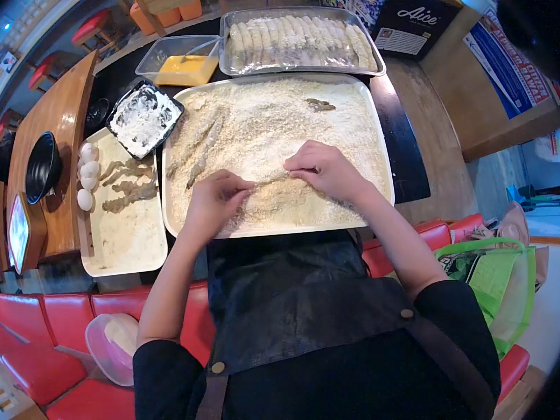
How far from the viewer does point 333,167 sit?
29.8cm

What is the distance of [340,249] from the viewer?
45.9 cm

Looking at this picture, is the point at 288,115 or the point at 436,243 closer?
the point at 288,115

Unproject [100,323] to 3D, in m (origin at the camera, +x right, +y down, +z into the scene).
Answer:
(-0.602, 0.384, 0.455)

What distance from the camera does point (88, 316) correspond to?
532 mm

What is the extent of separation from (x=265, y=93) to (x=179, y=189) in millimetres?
240

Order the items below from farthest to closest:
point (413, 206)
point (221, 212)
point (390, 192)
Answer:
point (413, 206) > point (390, 192) > point (221, 212)

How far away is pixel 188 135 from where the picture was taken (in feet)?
1.195

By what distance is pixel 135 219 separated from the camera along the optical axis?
0.357 meters

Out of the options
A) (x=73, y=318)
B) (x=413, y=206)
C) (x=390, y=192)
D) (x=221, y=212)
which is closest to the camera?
(x=221, y=212)

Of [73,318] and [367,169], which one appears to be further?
[73,318]

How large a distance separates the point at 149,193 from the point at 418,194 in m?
0.529

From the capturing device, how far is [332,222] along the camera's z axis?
0.346 metres

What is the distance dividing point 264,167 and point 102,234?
15.21 inches

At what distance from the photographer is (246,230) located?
0.344 m

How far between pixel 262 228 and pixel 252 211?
0.110 feet

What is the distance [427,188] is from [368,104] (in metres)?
0.211

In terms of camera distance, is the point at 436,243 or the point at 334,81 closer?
the point at 334,81

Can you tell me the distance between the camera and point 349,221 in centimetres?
34.8

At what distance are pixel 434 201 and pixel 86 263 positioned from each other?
5.668 ft

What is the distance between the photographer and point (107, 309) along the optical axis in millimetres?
531

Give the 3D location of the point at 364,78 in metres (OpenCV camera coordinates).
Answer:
(0.183, -0.273, 0.361)

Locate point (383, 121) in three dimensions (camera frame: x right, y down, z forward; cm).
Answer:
(22.0, -18.6, 38.4)
